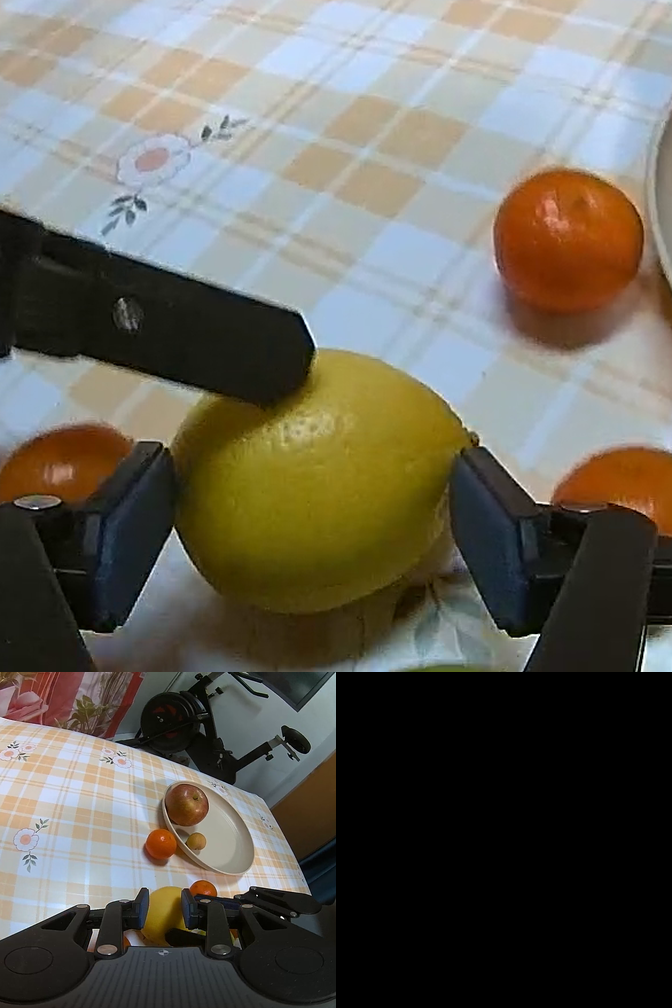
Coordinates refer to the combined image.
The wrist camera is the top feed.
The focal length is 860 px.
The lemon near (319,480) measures 0.053m across.
